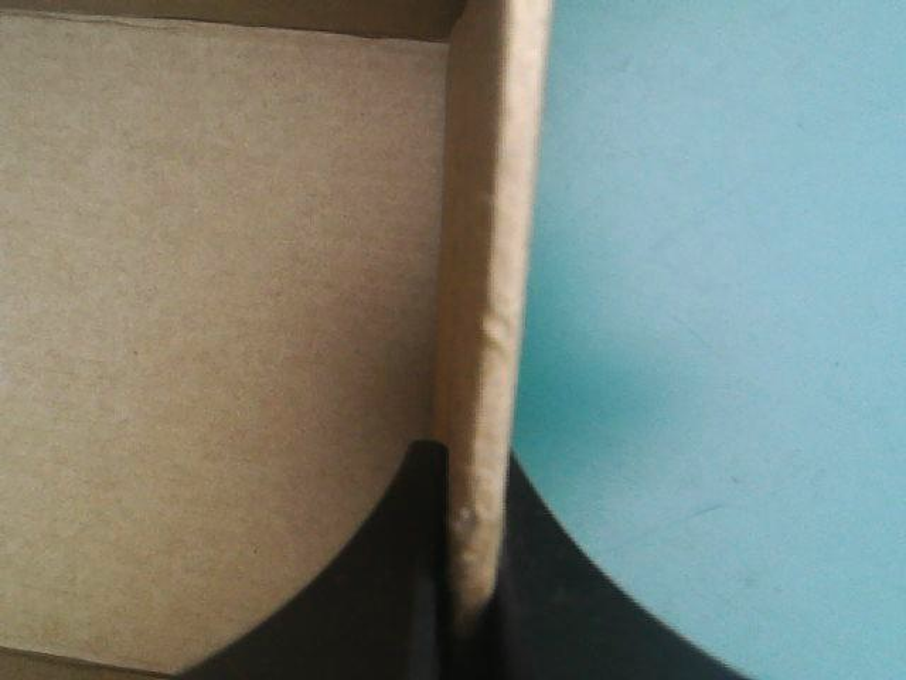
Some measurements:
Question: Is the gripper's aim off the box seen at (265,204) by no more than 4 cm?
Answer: No

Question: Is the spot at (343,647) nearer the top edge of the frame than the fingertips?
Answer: No

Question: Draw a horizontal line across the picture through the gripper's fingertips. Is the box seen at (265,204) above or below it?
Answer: Above

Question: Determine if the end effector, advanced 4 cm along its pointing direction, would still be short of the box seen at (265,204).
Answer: Yes

